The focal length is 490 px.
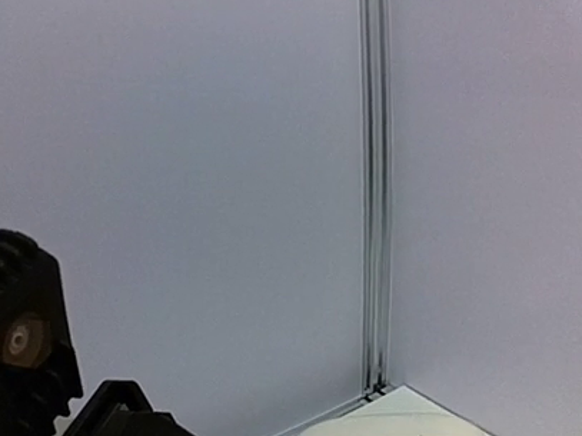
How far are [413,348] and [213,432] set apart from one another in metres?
0.337

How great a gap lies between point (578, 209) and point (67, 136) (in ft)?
1.854

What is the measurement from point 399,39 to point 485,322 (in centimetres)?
41.2

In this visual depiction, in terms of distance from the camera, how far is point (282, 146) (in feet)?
2.110

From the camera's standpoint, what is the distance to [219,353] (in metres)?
0.648

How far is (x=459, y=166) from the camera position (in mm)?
609

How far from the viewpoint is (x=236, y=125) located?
0.600 m

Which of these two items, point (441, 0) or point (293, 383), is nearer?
point (441, 0)

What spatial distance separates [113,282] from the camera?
548mm

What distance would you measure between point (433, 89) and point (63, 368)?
60.3cm

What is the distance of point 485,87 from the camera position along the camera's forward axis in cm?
55.1

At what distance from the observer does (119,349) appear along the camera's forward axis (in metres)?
0.565

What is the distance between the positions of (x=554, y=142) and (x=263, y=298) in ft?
1.400

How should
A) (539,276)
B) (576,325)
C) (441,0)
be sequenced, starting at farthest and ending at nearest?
(441,0)
(539,276)
(576,325)

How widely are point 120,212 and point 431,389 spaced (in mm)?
537

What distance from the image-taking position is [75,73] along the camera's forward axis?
0.478 meters

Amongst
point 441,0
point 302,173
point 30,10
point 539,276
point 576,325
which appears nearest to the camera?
point 30,10

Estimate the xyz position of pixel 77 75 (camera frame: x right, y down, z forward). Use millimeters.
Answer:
(-232, -154, 480)

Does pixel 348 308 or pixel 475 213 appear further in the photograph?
pixel 348 308

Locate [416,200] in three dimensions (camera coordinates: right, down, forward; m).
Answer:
(0.181, -0.025, 0.687)

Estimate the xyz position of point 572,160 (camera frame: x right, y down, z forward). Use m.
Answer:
(0.308, -0.062, 0.471)

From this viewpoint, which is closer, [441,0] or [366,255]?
[441,0]

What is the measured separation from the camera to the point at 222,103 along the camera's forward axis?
584mm
